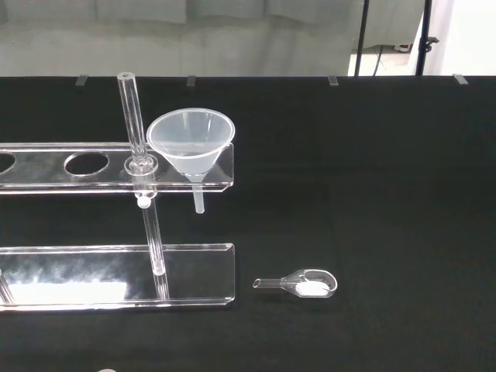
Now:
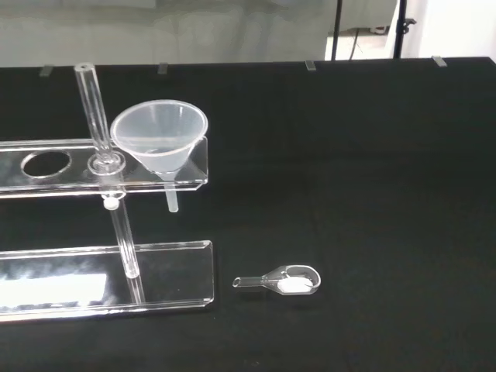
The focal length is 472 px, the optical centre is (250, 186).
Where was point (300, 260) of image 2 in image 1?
[317, 264]
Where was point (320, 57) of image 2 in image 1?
[343, 73]
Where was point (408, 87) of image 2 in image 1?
[428, 103]
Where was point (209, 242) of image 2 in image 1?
[231, 245]
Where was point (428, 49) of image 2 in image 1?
[450, 68]
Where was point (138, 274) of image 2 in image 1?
[164, 272]
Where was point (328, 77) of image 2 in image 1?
[351, 92]
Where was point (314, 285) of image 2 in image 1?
[331, 289]
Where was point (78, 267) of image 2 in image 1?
[109, 263]
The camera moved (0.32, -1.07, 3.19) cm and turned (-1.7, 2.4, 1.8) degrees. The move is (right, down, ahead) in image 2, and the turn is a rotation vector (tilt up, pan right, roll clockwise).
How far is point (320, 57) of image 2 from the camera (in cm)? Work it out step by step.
Same point in image 1: (343, 73)
Lens distortion: small
Corrected for the turn = (343, 73) rotated by (1.7, -2.4, -1.8) degrees = (319, 56)
Parallax in x = 319 - 320 = -1 px, too small to triangulate
Depth by eye: about 131.4 cm
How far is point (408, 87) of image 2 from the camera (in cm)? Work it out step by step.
Same point in image 1: (428, 103)
Lens distortion: small
Corrected for the turn = (428, 103) rotated by (1.7, -2.4, -1.8) degrees = (404, 85)
Parallax in x = 404 - 408 = -4 px, too small to triangulate
Depth by eye: about 95.4 cm
